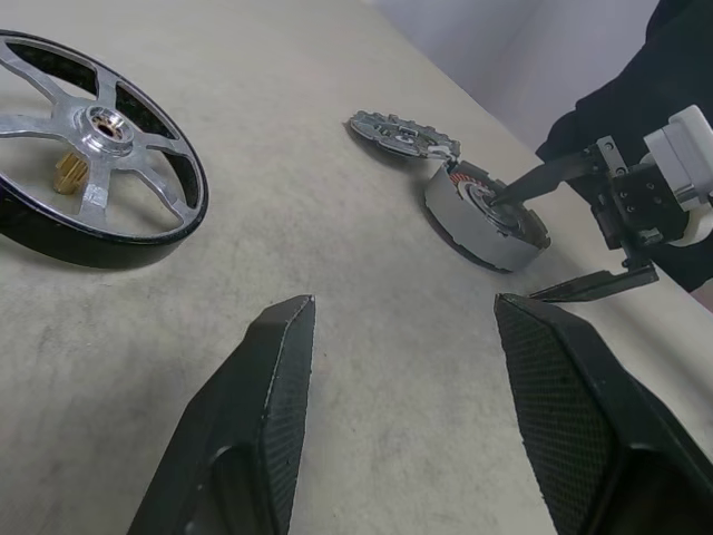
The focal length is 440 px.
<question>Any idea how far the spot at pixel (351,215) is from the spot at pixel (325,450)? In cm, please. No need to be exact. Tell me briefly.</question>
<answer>About 14 centimetres.</answer>
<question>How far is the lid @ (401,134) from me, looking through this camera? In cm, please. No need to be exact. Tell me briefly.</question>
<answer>Approximately 33 centimetres.</answer>
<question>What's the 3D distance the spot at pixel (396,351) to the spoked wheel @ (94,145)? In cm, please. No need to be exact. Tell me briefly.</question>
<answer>About 13 centimetres, straight-line.</answer>
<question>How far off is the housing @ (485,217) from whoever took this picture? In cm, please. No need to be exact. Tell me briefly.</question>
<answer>Maybe 27 centimetres.</answer>
